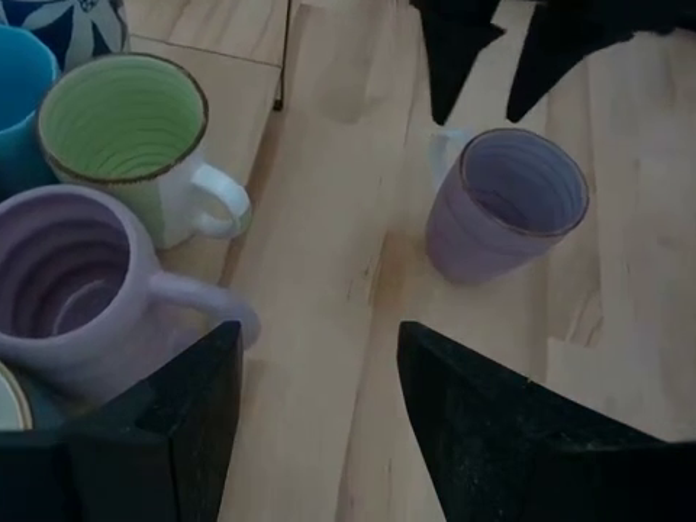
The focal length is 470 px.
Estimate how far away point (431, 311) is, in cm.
37.3
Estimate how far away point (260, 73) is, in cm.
40.5
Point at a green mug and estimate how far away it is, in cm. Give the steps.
Location: (125, 122)
Endpoints: (95, 58), (176, 245)
Size in pixels = sqrt((176 - 95)**2 + (245 - 58)**2) = 204 px
Physical size ~ 11.7 cm
Distance from the camera = focal length * physical size / size in pixels = 470 * 11.7 / 204 = 27.0 cm
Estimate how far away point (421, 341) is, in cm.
9.2
